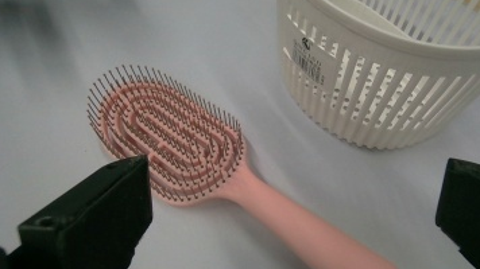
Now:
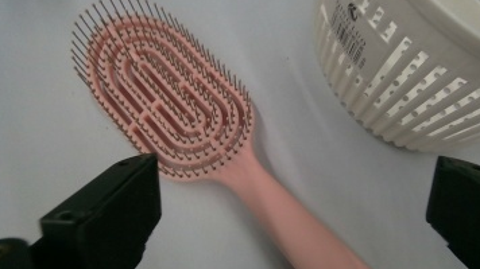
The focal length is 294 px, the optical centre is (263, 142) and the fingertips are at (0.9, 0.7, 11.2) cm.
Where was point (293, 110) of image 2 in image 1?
[277, 135]
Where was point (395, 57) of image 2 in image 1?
[343, 67]
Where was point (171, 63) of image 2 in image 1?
[170, 112]
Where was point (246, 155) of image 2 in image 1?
[243, 171]
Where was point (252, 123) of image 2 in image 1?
[244, 147]
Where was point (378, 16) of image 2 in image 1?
[324, 43]
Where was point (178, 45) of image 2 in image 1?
[174, 98]
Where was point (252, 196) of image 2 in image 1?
[253, 203]
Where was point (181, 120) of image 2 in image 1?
[183, 154]
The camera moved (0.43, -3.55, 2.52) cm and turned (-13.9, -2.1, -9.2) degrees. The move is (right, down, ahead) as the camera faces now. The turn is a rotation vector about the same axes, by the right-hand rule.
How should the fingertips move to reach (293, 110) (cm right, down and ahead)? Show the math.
Match in image 1: (277, 135)
Lens distortion: small
Without the rotation = (277, 135) rotated by (13.9, 2.1, 9.2) degrees = (295, 65)
Shift in y = 65 - 110 = -45 px
Pixels from centre = 65 - 142 = -77 px
Depth = (focal length × move down - pixels from centre × move ahead) / shift = (294 × (-3.55) - (-77) × 2.52) / (-45) = (-1043.7 - (-194.04)) / (-45) = -849.66 / (-45) = 18.9 cm
Right of the camera = (x - centre x) × depth / focal length = (293 - 263) × 18.9 / 294 = 1.9 cm
Down from the camera = (y - centre y) × depth / focal length = (110 - 142) × 18.9 / 294 = -2.1 cm
From the fingertips = (right, down, depth) - fingertips = (1.9, -2.1, 18.9) - (0.9, 0.7, 11.2) = (1.0, -2.8, 7.7) cm
Between the fingers? no
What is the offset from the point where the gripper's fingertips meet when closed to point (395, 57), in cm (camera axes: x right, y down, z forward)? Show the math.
Match in image 1: (343, 67)
Lens distortion: small
Without the rotation = (343, 67) rotated by (13.9, 2.1, 9.2) degrees = (381, 0)
Shift in y = 0 - 57 = -57 px
Pixels from centre = 0 - 142 = -142 px
Depth = (focal length × move down - pixels from centre × move ahead) / shift = (294 × (-3.55) - (-142) × 2.52) / (-57) = (-1043.7 - (-357.84)) / (-57) = -685.86 / (-57) = 12.0 cm
Right of the camera = (x - centre x) × depth / focal length = (395 - 263) × 12.0 / 294 = 5.4 cm
Down from the camera = (y - centre y) × depth / focal length = (57 - 142) × 12.0 / 294 = -3.5 cm
From the fingertips = (right, down, depth) - fingertips = (5.4, -3.5, 12.0) - (0.9, 0.7, 11.2) = (4.5, -4.2, 0.8) cm
Between the fingers? no
